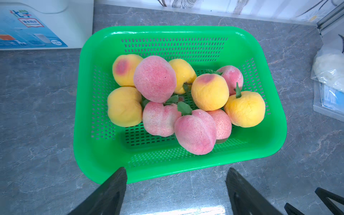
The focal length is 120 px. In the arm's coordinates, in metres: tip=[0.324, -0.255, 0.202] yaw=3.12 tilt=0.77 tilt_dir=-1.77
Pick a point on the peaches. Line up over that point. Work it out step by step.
Peaches: at (210, 92)
Spot straight below the gripper: (163, 158)
Error right in the image ≈ 0.087 m
Error up in the image ≈ 0.111 m
Image right, in the arm's axes = (cos(yaw), sin(yaw)) = (cos(3.12), sin(3.12)) = (-1.000, 0.022)
Image up, in the arm's axes = (-sin(yaw), cos(yaw)) = (-0.022, -1.000)
Move = error right × image right + error up × image up = 0.087 × (-1.000, 0.022) + 0.111 × (-0.022, -1.000) = (-0.089, -0.109) m
New position = tip + move = (0.324, -0.255) + (-0.089, -0.109) = (0.235, -0.364) m
Length of the move = √((-0.089)² + (-0.109)²) = 0.141 m
Lined up before the move (within 0.02 m)? 0.141 ≥ 0.02, so no
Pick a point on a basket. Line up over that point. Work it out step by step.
Basket: at (186, 30)
Spot straight below the gripper: (163, 158)
Error right in the image ≈ 0.044 m
Error up in the image ≈ 0.244 m
Image right, in the arm's axes = (cos(yaw), sin(yaw)) = (cos(3.12), sin(3.12)) = (-1.000, 0.022)
Image up, in the arm's axes = (-sin(yaw), cos(yaw)) = (-0.022, -1.000)
Move = error right × image right + error up × image up = 0.044 × (-1.000, 0.022) + 0.244 × (-0.022, -1.000) = (-0.049, -0.243) m
New position = tip + move = (0.324, -0.255) + (-0.049, -0.243) = (0.275, -0.498) m
Length of the move = √((-0.049)² + (-0.243)²) = 0.248 m
Lined up before the move (within 0.02 m)? 0.248 ≥ 0.02, so no
